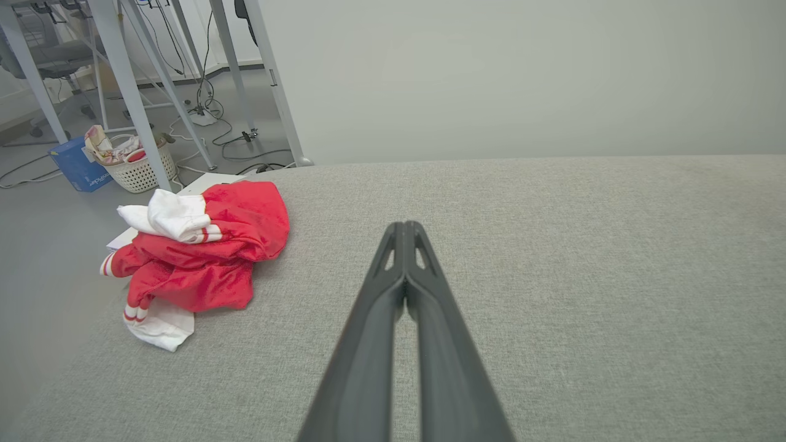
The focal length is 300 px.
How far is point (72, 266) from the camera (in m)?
0.88
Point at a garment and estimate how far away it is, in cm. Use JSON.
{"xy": [211, 232], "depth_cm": 25.6}
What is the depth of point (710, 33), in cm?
47.5
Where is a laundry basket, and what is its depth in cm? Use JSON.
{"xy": [132, 174], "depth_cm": 112.3}
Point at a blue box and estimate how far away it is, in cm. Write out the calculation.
Location: (83, 170)
Edges: (64, 143), (96, 188)
Size in the image = sqrt((96 - 64)**2 + (188 - 143)**2) = 55 px
Physical size ~ 20.4 cm
Distance from the camera = focal length * physical size / size in the image = 300 * 20.4 / 55 = 111.3 cm
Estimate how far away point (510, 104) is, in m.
0.60
